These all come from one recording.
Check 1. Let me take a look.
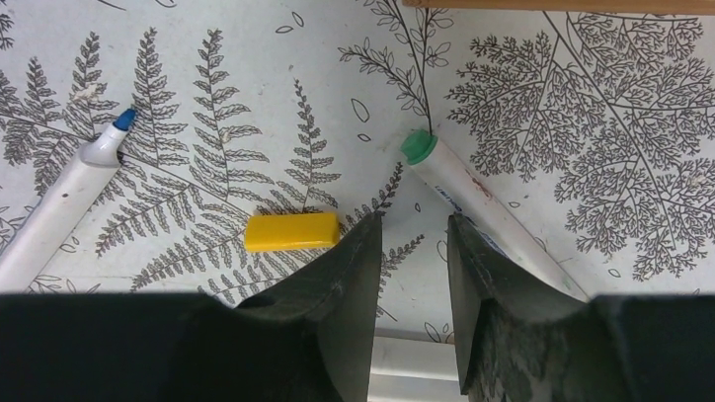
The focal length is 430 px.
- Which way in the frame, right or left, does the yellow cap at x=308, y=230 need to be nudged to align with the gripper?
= right
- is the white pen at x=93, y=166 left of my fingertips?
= yep
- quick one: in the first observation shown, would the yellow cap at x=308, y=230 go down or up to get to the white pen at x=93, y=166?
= up
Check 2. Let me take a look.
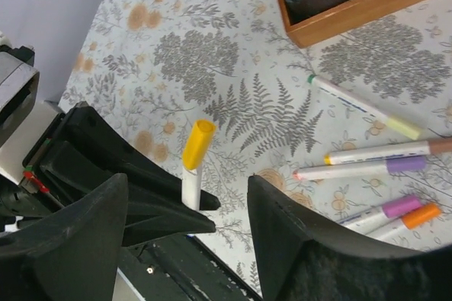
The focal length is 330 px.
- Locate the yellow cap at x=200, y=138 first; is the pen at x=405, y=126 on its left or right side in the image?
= right
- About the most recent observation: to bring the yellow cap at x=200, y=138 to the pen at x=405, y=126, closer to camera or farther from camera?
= farther
